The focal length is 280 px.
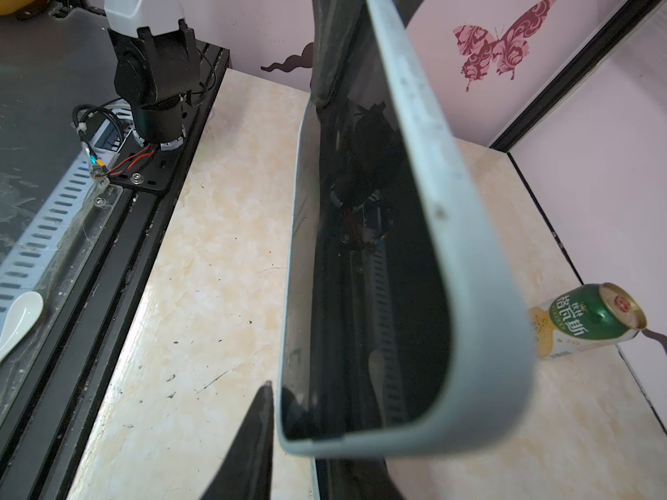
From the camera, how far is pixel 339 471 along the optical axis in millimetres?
68

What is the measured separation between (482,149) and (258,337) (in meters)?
0.695

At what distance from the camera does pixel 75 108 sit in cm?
33.6

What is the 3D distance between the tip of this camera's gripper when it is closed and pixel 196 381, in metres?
0.216

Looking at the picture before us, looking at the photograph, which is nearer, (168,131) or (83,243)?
(83,243)

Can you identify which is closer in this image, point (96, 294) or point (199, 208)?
point (96, 294)

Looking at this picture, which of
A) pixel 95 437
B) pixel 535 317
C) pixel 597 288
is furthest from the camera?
pixel 535 317

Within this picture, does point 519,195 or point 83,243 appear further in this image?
point 519,195

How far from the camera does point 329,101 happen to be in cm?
10.8

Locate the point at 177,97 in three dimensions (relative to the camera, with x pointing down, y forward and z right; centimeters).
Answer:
(-18.8, 33.7, -20.5)

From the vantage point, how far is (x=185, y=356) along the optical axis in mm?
267

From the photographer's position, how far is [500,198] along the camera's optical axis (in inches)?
25.11

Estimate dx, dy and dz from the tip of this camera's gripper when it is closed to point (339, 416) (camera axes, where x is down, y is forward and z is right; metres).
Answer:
(-0.017, -0.040, 0.014)

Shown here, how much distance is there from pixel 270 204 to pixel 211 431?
268mm

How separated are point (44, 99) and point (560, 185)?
3.164ft

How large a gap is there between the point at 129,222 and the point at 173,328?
13.8cm

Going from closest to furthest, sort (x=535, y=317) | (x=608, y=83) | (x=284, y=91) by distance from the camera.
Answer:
1. (x=535, y=317)
2. (x=284, y=91)
3. (x=608, y=83)

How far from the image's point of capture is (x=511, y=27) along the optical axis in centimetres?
60.1

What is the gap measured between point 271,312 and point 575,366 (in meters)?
0.448

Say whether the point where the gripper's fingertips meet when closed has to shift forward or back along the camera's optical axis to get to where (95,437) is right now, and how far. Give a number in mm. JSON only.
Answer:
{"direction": "forward", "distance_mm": 118}

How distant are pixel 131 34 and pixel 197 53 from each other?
0.230 feet

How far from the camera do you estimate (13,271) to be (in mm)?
237

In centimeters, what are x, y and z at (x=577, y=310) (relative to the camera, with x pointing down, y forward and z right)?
(6.6, 38.0, 28.8)

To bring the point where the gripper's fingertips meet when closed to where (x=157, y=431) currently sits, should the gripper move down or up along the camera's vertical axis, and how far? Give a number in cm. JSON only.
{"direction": "down", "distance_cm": 10.1}

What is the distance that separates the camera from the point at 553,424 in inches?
15.57

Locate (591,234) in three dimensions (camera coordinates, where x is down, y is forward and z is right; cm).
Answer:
(-3.1, 61.4, 49.4)

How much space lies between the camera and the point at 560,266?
58.3cm
